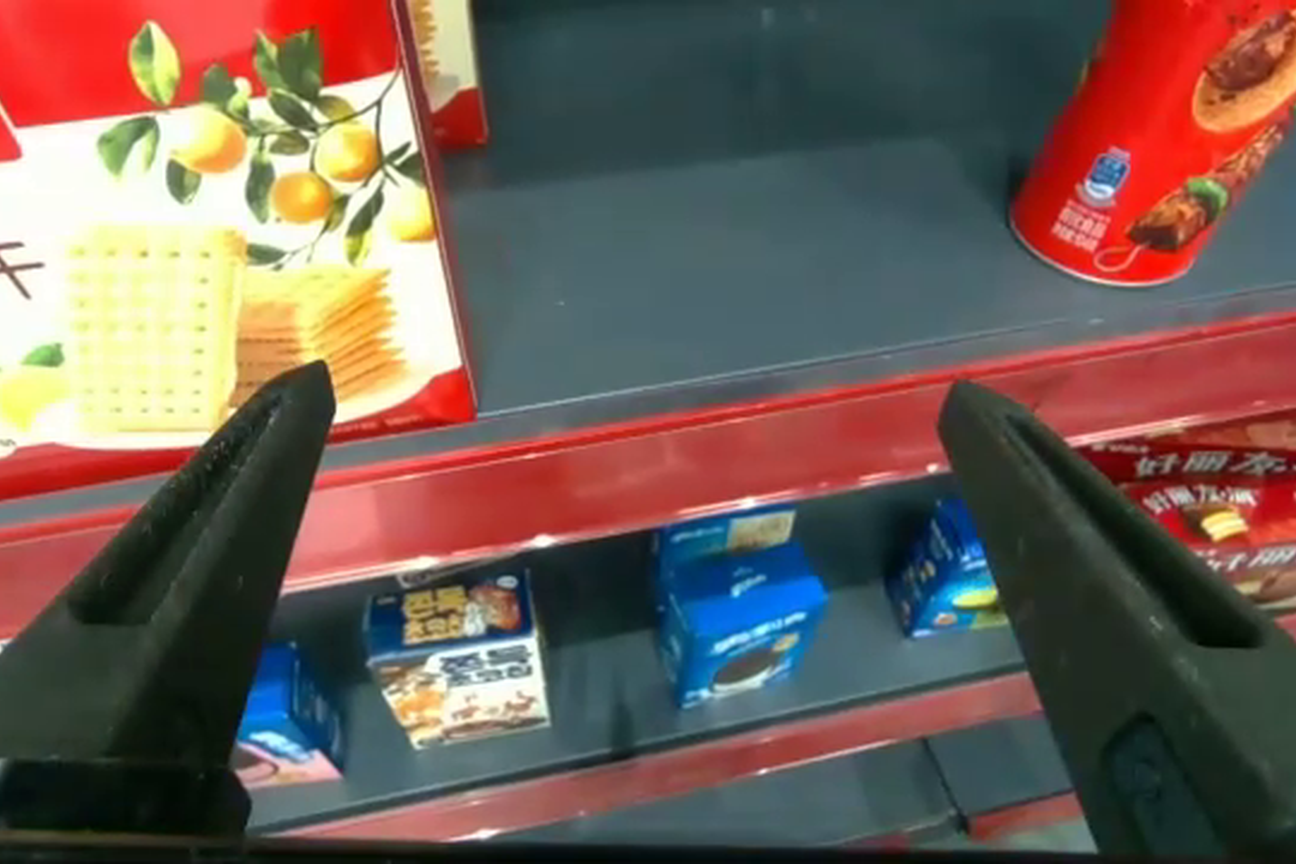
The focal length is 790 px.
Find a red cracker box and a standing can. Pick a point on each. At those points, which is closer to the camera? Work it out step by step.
Red cracker box: pixel (92, 241), depth ≈ 18.0 cm
Standing can: pixel (1174, 133), depth ≈ 24.5 cm
Depths: 18.0 < 24.5
Closer to the camera: red cracker box
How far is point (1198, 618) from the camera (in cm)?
8.4
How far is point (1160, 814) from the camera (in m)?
0.078
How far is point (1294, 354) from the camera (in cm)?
29.5
